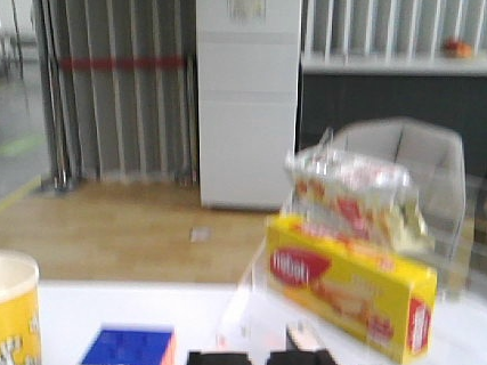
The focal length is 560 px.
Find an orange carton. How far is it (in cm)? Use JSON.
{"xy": [374, 293], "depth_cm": 50.6}
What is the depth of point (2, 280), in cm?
63.8
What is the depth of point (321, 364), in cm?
10.5
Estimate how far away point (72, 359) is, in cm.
75.9
